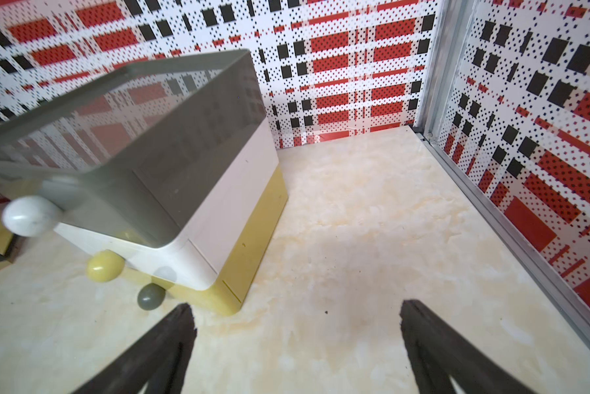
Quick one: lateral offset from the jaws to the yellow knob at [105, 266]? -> About 189 millimetres left, I think.
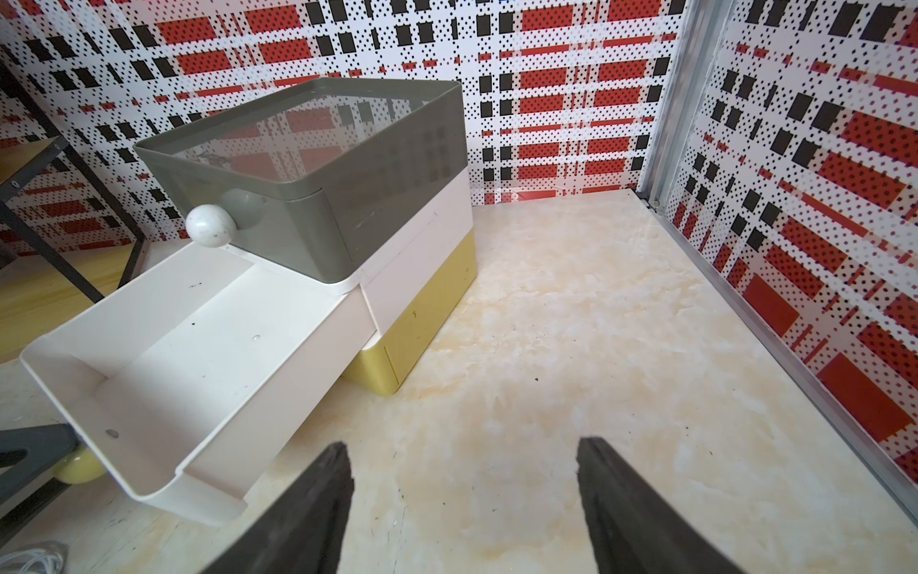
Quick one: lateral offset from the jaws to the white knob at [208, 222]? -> About 176 millimetres left, I think.
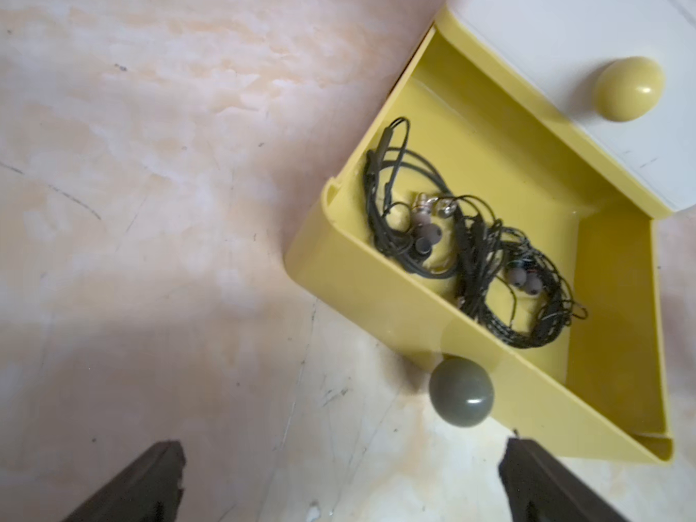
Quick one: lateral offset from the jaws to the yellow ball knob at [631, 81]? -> About 140 millimetres right, I think.
